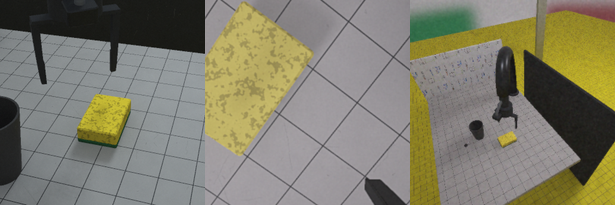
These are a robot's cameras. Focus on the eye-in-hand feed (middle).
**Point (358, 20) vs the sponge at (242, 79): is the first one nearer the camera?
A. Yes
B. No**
B. No

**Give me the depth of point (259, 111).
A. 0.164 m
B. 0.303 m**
A. 0.164 m

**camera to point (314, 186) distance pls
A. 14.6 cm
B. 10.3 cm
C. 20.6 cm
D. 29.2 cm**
C. 20.6 cm

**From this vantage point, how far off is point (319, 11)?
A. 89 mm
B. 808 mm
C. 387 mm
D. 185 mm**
D. 185 mm

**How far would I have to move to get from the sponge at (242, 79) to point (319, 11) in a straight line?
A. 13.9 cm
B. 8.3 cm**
B. 8.3 cm

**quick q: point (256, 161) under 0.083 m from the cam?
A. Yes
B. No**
B. No

